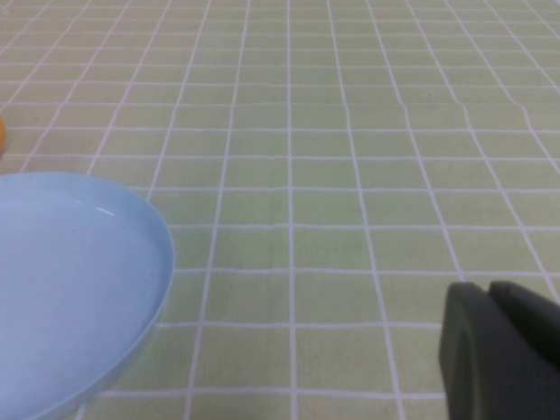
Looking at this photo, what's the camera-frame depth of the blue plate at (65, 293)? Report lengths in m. 0.286
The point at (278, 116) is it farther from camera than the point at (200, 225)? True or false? True
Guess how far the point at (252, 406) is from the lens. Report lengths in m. 0.241
